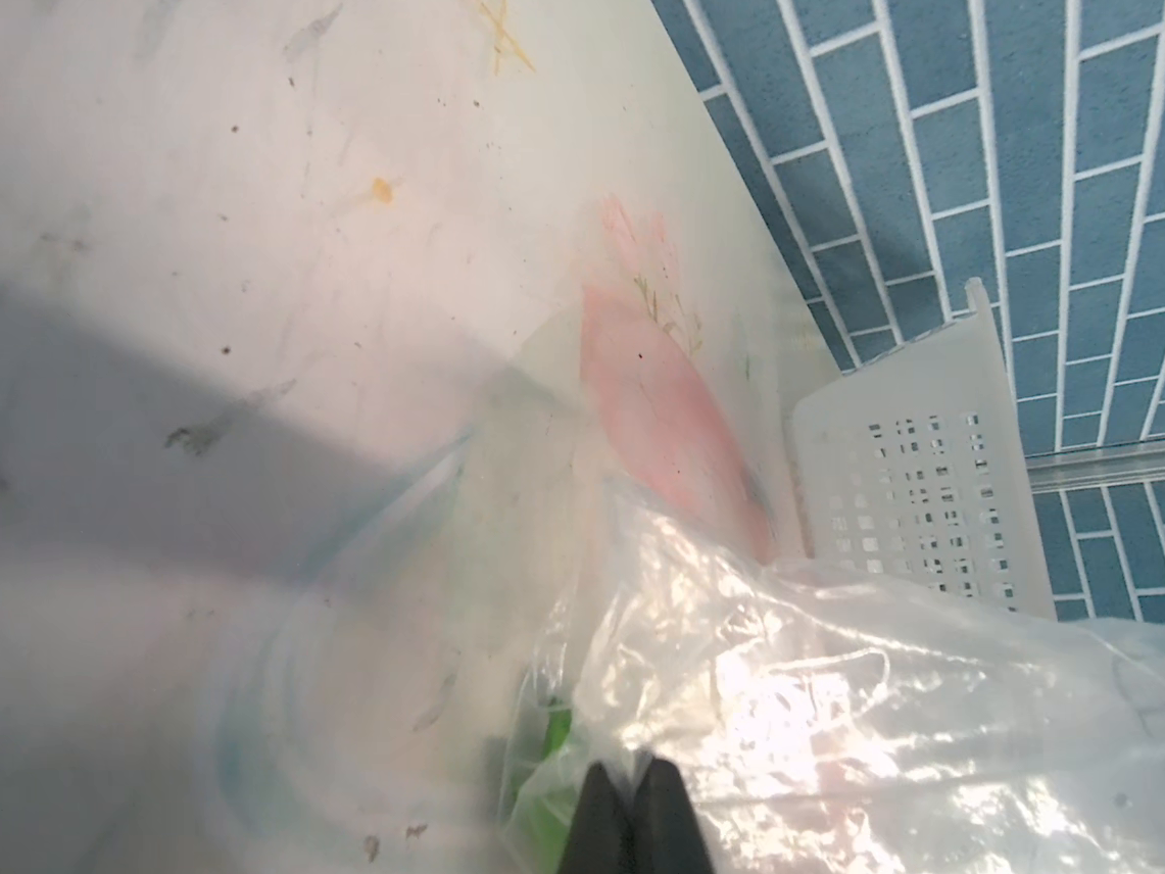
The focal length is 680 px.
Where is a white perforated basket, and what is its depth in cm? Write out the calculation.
Position in the image: (907, 436)
Edges: (799, 489), (1020, 447)
Size in the image = sqrt((1020 - 799)^2 + (489 - 447)^2) = 225 px
True size: about 10.6 cm
Depth = focal length * true size / size in the image = 680 * 10.6 / 225 = 32.0 cm
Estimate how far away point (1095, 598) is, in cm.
73.3
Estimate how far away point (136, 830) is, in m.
0.079
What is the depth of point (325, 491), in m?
0.110
